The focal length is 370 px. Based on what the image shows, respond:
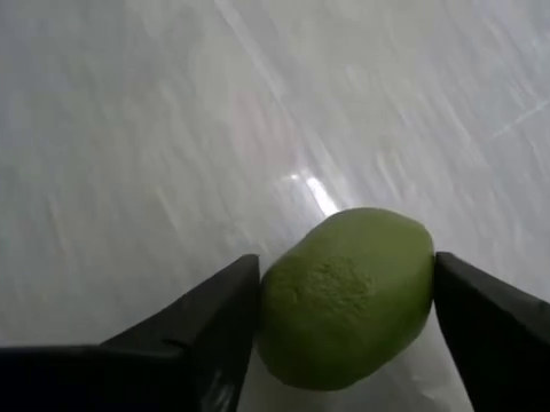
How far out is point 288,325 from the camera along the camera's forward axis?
0.303ft

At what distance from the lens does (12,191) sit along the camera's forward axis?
13.2 cm

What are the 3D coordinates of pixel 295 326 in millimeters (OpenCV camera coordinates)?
(5, 30, 92)

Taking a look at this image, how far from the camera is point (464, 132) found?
0.452ft

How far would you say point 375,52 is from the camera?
0.472ft

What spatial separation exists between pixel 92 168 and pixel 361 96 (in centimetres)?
10.1

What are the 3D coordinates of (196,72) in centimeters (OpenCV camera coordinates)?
(-2.9, -5.0, 14.1)

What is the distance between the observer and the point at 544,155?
0.136m

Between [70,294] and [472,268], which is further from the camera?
[70,294]

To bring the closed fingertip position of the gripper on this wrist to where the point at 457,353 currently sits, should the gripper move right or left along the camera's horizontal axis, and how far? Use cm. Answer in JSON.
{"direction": "right", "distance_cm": 2.4}

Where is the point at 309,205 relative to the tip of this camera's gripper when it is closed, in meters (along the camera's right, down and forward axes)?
(-0.008, -0.020, 0.024)

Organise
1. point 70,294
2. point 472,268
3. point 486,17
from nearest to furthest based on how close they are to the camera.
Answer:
point 472,268 < point 70,294 < point 486,17

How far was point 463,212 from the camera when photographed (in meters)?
0.132

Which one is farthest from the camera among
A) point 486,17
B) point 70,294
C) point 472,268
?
point 486,17

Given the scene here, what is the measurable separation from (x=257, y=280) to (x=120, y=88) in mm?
89

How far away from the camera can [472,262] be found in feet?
0.420

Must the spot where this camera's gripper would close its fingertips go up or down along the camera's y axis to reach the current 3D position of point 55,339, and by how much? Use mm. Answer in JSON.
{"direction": "down", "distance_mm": 23}

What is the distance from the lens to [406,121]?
0.454ft

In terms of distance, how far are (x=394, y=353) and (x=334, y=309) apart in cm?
2.3

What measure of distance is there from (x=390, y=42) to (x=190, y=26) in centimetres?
7.8

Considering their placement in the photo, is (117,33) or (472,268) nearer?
(472,268)

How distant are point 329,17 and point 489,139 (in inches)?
3.13

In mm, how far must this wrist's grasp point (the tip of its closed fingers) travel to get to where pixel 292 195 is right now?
37

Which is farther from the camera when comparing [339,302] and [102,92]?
[102,92]

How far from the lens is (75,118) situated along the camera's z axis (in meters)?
0.137

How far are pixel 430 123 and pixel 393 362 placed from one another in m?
0.089

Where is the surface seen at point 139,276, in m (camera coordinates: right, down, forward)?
(-0.045, 0.023, 0.127)
